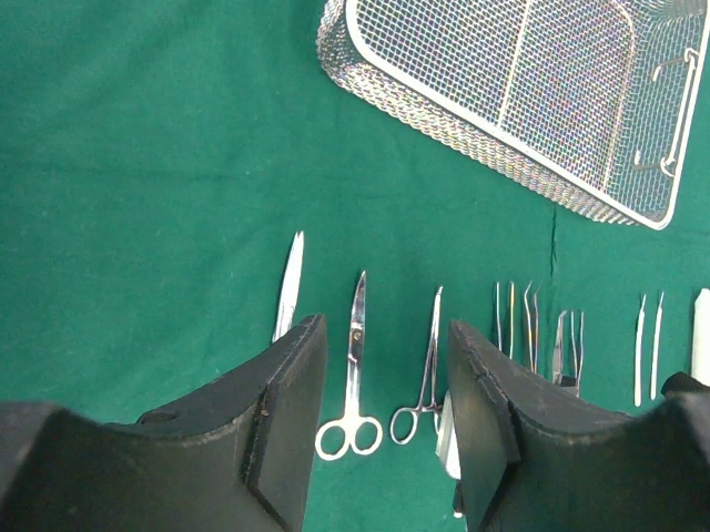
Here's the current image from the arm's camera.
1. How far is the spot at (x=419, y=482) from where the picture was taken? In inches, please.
14.9 in
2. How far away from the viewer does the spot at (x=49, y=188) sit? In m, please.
0.262 m
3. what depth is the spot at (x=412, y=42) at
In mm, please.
357 mm
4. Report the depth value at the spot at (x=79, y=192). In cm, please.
26.9 cm
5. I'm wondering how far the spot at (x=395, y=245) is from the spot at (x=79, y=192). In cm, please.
20.3 cm
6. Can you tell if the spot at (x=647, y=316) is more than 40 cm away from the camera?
yes
